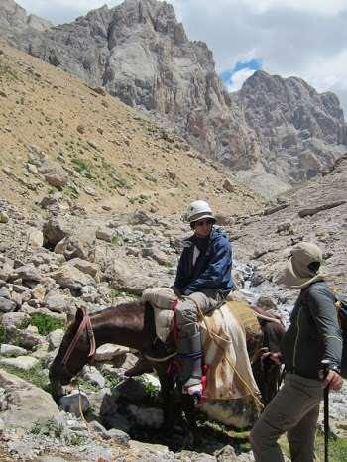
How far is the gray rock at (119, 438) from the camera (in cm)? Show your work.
Opposite edges: (107, 431), (129, 441)
Real size ~ 25.8 cm
Size in the image = sqrt((129 - 107)**2 + (441 - 431)**2) = 24 px
Focal length ~ 540 px
Distance from the camera = focal length * real size / size in the image = 540 * 25.8 / 24 = 580.5 cm
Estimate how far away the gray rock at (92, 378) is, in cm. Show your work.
Opposite edges: (83, 369), (105, 382)
Real size ~ 33.7 cm
Size in the image = sqrt((105 - 83)**2 + (382 - 369)**2) = 26 px
Distance from the camera = focal length * real size / size in the image = 540 * 33.7 / 26 = 699.9 cm
